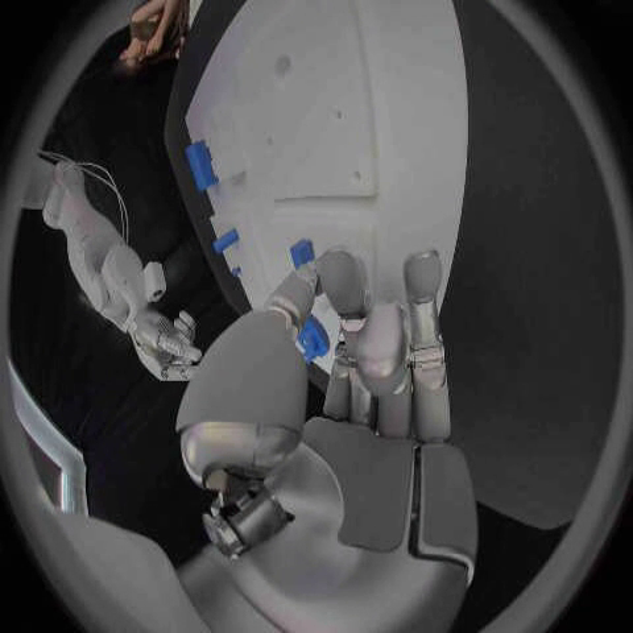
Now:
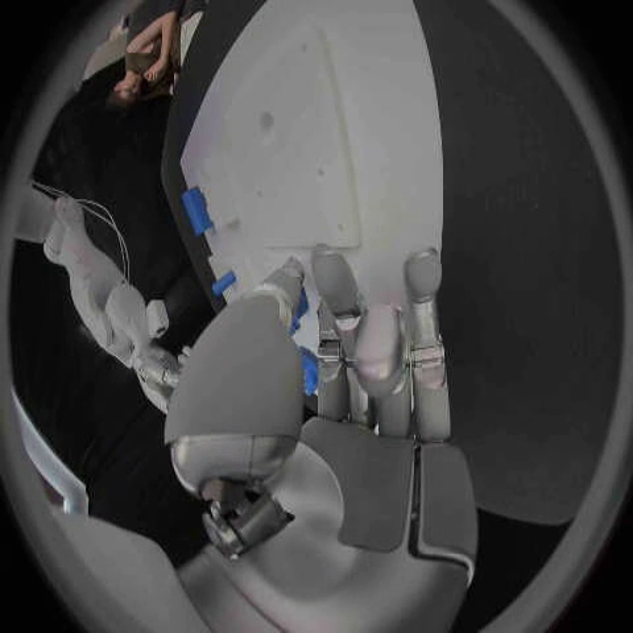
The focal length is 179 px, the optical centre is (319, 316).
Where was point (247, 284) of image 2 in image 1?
[250, 242]
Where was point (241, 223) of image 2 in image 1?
[248, 176]
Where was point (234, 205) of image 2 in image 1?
[241, 155]
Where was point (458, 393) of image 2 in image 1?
[464, 374]
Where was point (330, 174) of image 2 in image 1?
[350, 120]
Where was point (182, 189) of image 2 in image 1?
[186, 143]
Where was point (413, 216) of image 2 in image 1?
[436, 173]
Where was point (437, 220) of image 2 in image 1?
[461, 181]
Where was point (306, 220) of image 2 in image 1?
[320, 168]
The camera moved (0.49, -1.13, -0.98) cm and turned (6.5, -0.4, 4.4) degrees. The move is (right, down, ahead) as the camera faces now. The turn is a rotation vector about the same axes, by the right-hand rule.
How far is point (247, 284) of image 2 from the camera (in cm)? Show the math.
Same point in image 1: (250, 242)
Lens distortion: too large to triangulate
Estimated depth ~ 24.2 cm
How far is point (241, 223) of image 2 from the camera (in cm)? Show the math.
Same point in image 1: (248, 176)
Lens distortion: too large to triangulate
Estimated depth ~ 18.7 cm
